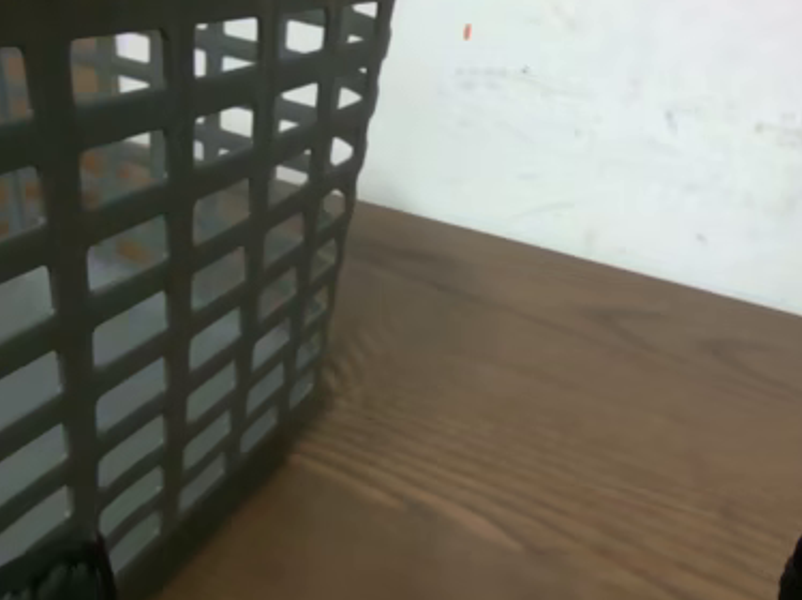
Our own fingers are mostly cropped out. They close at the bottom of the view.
Prompt: Along the gripper's pointing direction, how far is the fingertip plane from the grey basket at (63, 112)?
Response: 0.072 meters.

Prompt: To aim at the grey basket, where should the TCP go, across and up or down?
Response: 0.075 meters left / 0.049 meters up.

